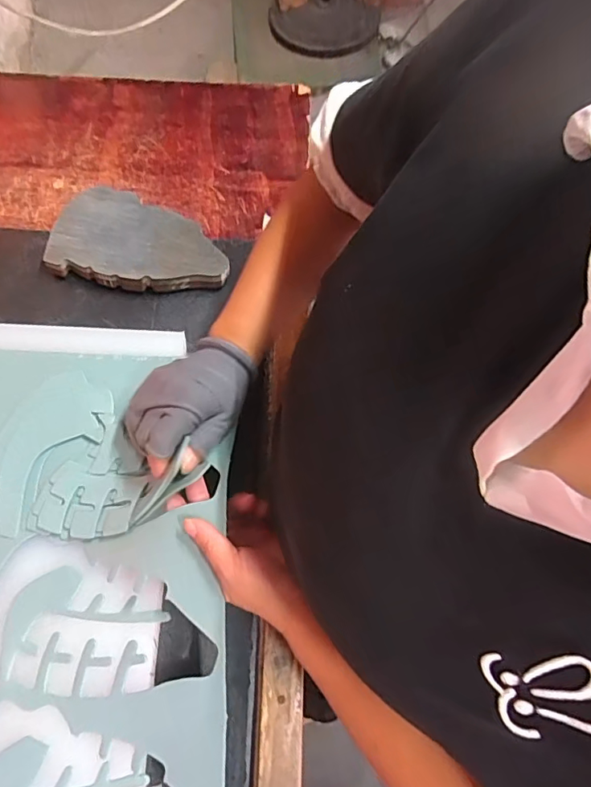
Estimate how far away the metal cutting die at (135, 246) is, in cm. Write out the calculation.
Endpoints: (51, 228), (229, 268)
Real size: about 20.4 cm
Apparent size = sqrt((229 - 51)^2 + (268 - 228)^2) = 182 px
Focal length: about 490 px
Distance from the camera = focal length * real size / apparent size = 490 * 20.4 / 182 = 54.9 cm
